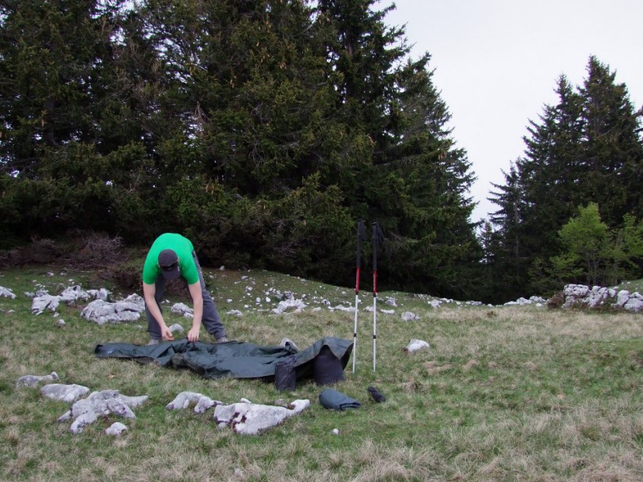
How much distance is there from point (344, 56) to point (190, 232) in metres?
11.6

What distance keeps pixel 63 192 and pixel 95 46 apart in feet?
23.8

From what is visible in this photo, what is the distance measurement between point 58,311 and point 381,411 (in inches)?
337

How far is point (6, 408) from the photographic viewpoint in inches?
184

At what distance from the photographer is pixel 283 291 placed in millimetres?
16982

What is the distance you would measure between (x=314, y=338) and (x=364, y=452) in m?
5.74

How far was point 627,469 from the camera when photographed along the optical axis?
130 inches

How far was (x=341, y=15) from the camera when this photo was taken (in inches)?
976

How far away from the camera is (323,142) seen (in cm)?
2020

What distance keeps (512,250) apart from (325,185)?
27.1 meters

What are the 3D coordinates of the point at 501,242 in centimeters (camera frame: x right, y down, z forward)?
(1639, 12, 4482)

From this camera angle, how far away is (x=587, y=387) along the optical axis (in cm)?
571

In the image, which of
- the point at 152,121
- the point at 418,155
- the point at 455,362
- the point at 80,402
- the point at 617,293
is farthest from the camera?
the point at 418,155

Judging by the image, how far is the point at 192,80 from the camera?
20.2 m

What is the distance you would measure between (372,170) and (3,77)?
14957 millimetres

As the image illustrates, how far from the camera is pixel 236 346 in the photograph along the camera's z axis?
7306 mm

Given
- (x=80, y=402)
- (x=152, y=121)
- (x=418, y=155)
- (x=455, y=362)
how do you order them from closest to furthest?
(x=80, y=402)
(x=455, y=362)
(x=152, y=121)
(x=418, y=155)

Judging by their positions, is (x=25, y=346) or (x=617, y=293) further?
(x=617, y=293)

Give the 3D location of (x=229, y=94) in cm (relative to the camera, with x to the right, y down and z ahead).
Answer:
(-369, -590, 2014)

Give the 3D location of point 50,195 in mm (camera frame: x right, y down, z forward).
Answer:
(-9022, -1504, 16737)

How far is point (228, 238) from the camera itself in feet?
63.8

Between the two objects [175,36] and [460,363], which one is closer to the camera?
[460,363]

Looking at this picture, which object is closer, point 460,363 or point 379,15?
point 460,363
